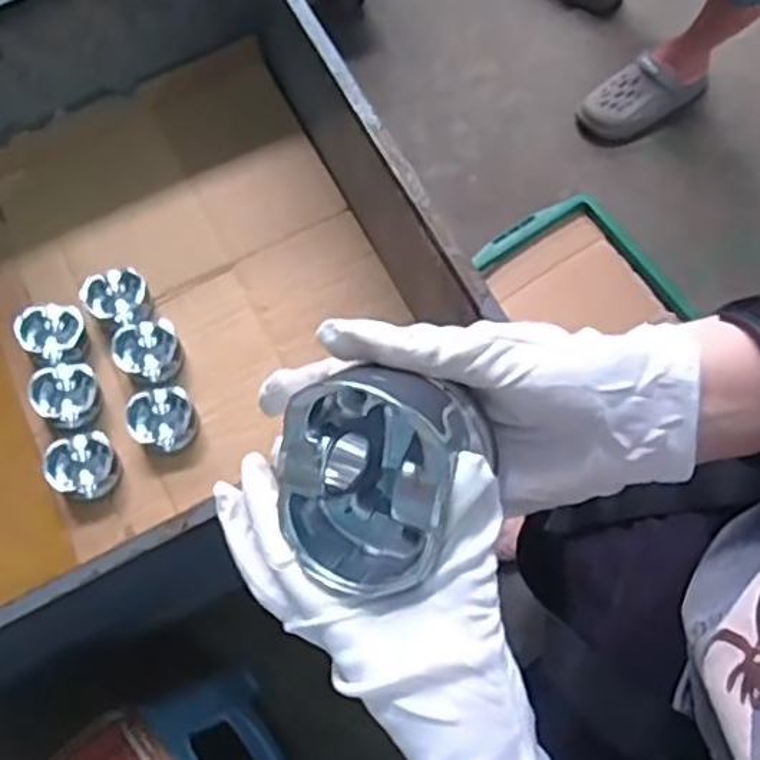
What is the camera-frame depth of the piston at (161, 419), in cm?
106.5
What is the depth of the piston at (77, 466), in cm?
106.2
